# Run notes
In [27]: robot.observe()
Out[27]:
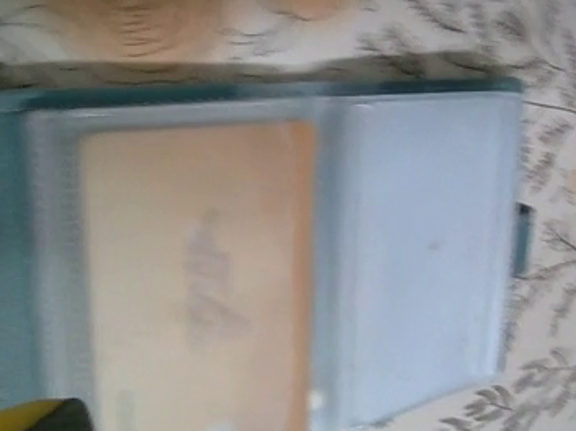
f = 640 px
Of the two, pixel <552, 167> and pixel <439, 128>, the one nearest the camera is pixel <439, 128>.
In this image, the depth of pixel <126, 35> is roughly 0.135 metres.
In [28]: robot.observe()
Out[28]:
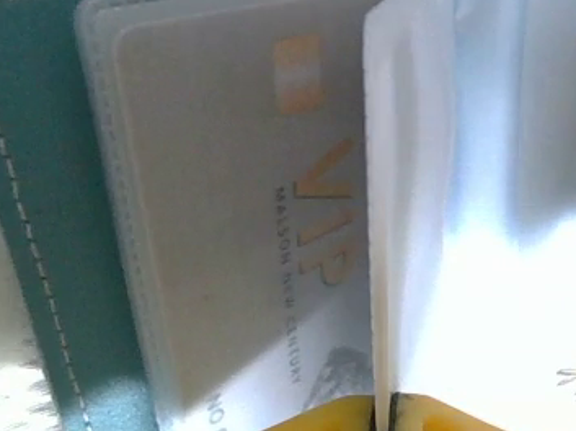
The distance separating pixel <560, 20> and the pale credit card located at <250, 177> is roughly 0.065 metres.
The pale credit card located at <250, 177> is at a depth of 0.097 metres.
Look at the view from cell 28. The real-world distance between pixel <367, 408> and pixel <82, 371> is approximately 0.047 metres.
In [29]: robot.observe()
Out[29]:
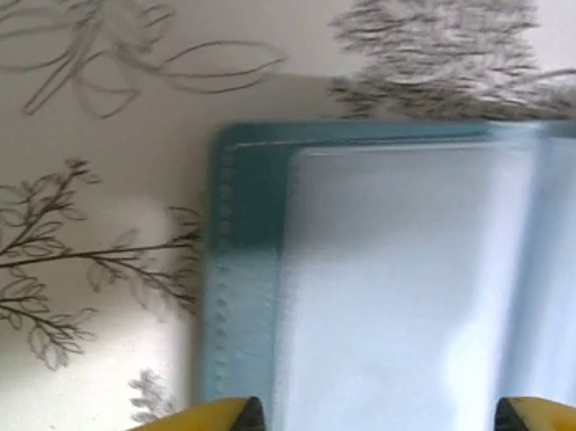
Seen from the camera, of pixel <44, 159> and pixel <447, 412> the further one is pixel <447, 412>.
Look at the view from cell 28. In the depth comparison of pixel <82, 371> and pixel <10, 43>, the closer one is pixel <10, 43>.
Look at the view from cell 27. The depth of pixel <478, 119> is 0.171 metres.
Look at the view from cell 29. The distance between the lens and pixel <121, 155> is 0.105 metres.
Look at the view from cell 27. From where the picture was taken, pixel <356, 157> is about 0.160 metres away.
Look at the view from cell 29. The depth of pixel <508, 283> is 0.135 metres.
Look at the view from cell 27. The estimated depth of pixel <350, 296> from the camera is 0.170 metres.
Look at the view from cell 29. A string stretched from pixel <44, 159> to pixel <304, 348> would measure 0.055 metres.
